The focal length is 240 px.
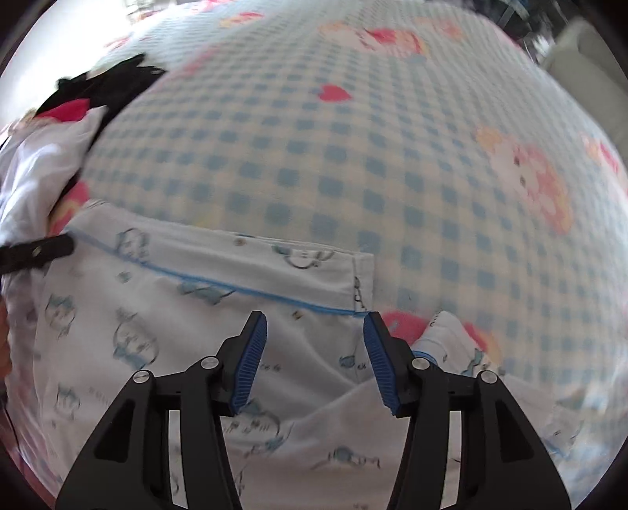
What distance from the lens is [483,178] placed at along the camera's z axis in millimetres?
165

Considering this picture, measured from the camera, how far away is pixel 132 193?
19.8 centimetres

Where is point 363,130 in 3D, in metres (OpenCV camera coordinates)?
(0.044, -0.111, 0.189)

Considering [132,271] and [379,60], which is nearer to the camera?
[132,271]

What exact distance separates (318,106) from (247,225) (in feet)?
0.458

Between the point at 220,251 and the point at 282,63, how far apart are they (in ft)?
0.894

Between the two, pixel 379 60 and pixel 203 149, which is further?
pixel 379 60

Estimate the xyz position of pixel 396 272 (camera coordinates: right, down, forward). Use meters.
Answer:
(0.053, 0.010, 0.148)

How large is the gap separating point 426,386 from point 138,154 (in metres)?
0.335

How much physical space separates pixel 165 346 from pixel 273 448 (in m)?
0.098

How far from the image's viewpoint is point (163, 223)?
178mm

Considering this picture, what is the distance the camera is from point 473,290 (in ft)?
0.455

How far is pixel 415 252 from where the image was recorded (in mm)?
152

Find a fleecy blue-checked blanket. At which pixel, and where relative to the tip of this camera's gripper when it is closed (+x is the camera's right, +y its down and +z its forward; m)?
(353, 165), offset (0.030, -0.107, 0.048)

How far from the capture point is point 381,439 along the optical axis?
102mm

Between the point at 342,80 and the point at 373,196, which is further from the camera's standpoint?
the point at 342,80

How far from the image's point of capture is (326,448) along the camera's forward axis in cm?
10.0

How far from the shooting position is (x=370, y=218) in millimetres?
162
